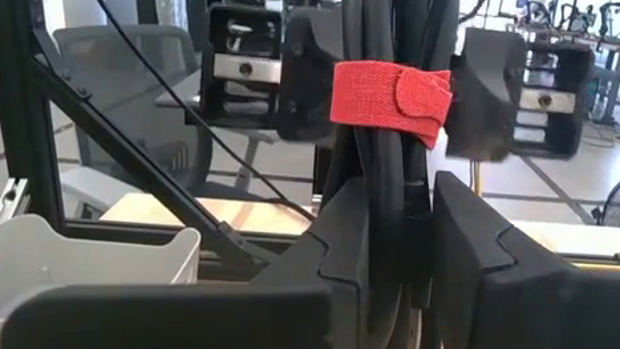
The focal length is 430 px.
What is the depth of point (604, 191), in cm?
283.6
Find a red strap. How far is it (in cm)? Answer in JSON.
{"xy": [387, 97], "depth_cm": 8.9}
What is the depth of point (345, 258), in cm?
6.4
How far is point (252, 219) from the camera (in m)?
0.59
